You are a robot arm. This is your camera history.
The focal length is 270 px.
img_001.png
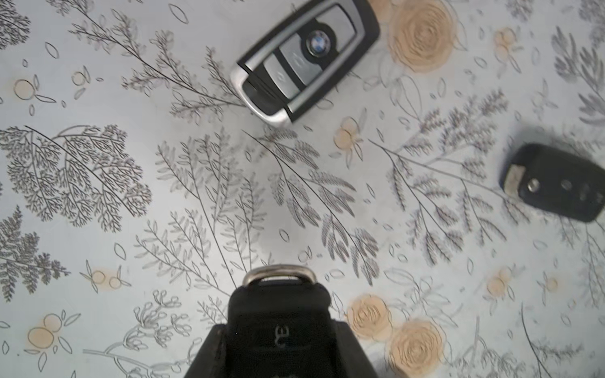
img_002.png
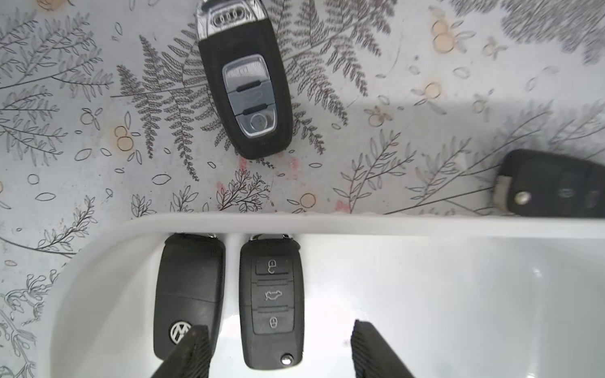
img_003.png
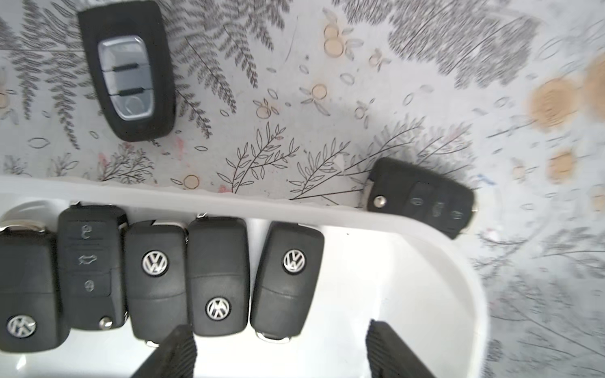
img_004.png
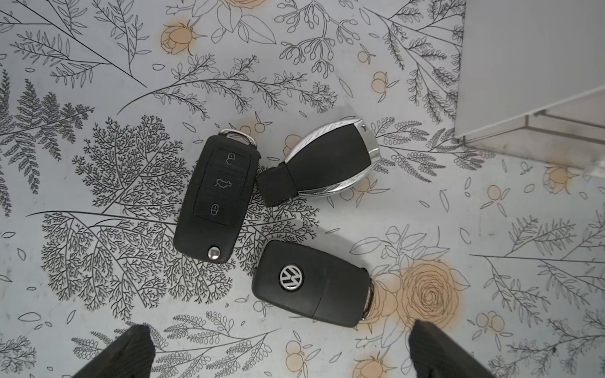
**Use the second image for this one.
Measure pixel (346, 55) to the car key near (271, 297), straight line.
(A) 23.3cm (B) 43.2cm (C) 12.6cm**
(C) 12.6cm

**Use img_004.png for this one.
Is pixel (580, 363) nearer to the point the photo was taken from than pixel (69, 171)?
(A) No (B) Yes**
(A) No

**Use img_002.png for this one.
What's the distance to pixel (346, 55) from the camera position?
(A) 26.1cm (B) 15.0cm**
(B) 15.0cm

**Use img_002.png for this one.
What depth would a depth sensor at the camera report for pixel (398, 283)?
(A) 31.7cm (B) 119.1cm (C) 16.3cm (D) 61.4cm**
(C) 16.3cm

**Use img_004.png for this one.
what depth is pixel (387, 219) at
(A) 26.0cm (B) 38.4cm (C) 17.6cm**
(C) 17.6cm

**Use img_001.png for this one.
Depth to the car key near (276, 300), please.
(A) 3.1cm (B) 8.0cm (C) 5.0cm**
(B) 8.0cm

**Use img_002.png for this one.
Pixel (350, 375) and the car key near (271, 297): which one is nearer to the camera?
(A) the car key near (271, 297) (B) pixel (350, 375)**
(A) the car key near (271, 297)

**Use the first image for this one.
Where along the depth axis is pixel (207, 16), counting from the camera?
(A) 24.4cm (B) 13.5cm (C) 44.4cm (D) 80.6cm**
(B) 13.5cm

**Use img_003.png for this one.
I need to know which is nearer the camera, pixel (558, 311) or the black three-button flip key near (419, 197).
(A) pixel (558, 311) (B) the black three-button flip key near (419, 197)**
(B) the black three-button flip key near (419, 197)

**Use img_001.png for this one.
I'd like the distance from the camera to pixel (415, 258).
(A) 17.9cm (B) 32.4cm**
(A) 17.9cm

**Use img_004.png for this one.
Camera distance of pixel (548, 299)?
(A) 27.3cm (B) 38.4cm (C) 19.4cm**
(C) 19.4cm

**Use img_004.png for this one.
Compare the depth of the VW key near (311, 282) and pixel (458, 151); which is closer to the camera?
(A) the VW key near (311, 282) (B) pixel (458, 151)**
(A) the VW key near (311, 282)

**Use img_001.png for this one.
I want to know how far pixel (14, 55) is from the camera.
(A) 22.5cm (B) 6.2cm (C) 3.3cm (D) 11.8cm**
(D) 11.8cm

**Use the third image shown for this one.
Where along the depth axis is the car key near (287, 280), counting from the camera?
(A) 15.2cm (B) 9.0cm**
(A) 15.2cm

